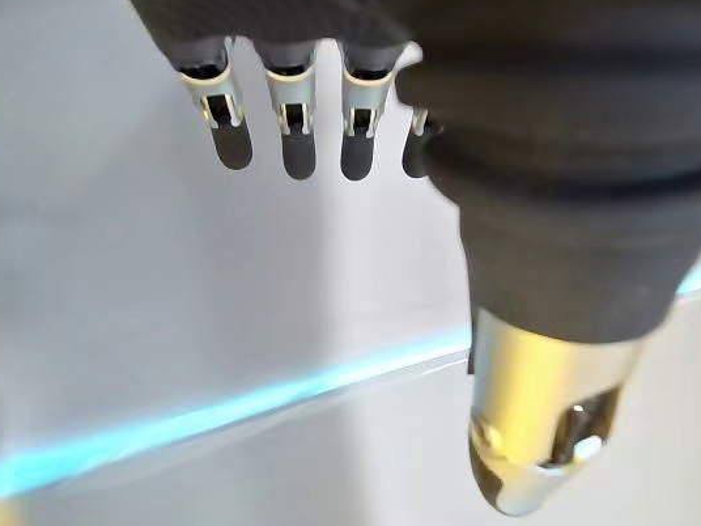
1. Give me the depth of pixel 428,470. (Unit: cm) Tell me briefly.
Roughly 55.1 cm.
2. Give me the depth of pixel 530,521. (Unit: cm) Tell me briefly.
Roughly 61.1 cm.
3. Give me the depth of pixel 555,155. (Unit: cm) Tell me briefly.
Roughly 10.1 cm.
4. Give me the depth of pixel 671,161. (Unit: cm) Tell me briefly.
Roughly 10.2 cm.
